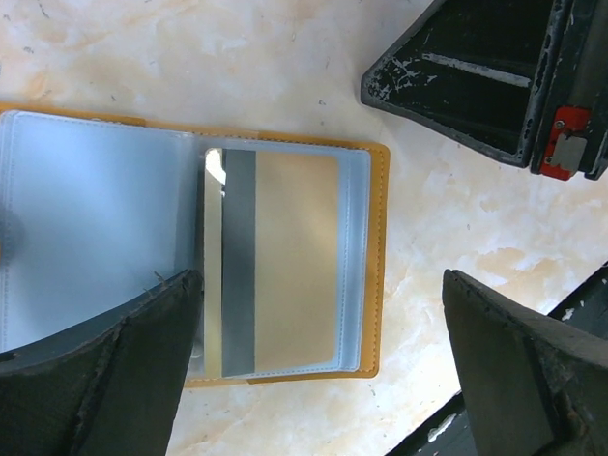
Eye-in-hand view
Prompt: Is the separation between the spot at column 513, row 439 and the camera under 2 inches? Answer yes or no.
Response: no

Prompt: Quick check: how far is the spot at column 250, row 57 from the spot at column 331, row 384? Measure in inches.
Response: about 5.7 inches

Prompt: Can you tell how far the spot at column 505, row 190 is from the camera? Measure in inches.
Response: about 8.2 inches

